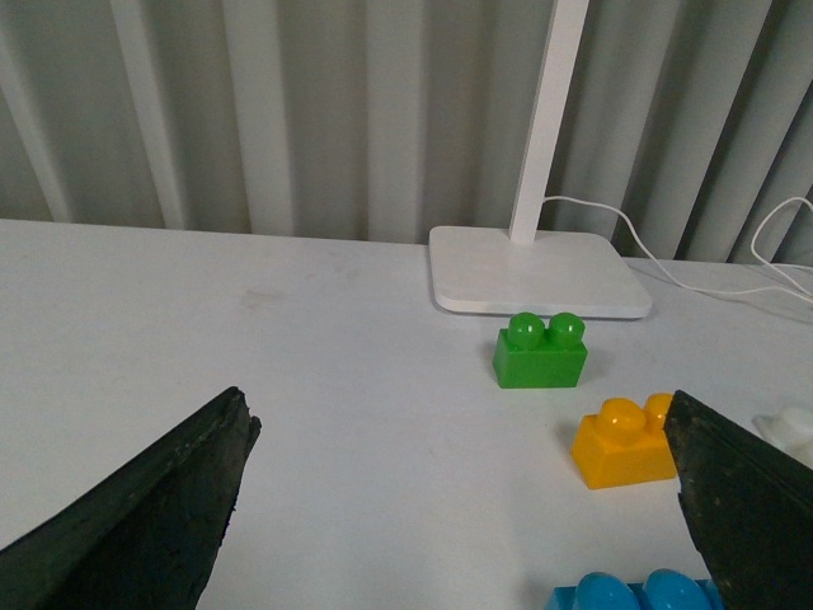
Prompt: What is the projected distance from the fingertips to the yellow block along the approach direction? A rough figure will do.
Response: 15 cm

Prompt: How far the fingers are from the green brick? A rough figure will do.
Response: 30 cm

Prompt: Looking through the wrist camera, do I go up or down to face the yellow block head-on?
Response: down

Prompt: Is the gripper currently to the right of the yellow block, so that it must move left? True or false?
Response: false

